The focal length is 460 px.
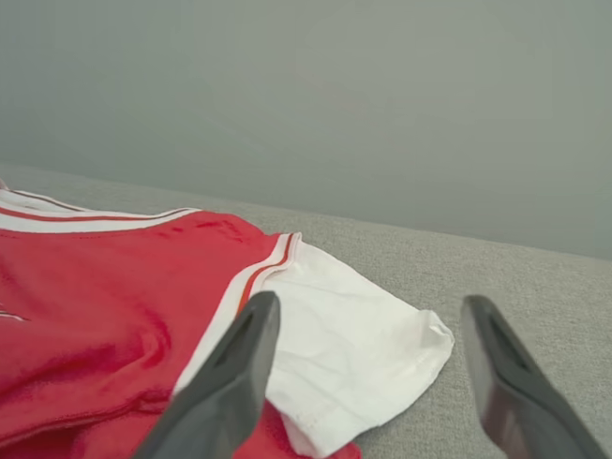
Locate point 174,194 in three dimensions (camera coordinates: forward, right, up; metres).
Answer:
(0.385, -0.105, 0.027)

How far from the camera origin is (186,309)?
0.216m

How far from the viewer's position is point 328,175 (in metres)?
0.572

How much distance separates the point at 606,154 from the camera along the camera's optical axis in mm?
487

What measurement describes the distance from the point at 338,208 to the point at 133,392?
1.489ft

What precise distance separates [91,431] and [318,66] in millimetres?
444

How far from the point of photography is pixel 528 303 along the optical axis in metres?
0.284

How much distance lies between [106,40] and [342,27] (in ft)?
0.880

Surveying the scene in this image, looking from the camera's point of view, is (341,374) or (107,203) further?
(107,203)

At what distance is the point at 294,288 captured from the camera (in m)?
0.252

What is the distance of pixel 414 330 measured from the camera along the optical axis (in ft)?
0.788

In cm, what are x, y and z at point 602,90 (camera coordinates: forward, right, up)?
(45.6, 30.7, 14.6)

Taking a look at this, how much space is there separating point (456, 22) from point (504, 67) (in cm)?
6.8

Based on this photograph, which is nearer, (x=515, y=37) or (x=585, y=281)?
(x=585, y=281)

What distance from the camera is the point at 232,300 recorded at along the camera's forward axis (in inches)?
9.13

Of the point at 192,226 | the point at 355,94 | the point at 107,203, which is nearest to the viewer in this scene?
the point at 192,226

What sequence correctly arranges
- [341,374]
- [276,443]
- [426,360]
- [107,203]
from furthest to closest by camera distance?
[107,203], [426,360], [341,374], [276,443]

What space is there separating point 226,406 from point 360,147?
0.491 metres

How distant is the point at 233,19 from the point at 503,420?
0.510 m

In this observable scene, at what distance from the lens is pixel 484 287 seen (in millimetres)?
297

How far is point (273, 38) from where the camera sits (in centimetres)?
50.5

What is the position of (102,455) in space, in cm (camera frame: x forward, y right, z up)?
(13.6, -6.0, -6.7)

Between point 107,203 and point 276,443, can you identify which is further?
point 107,203
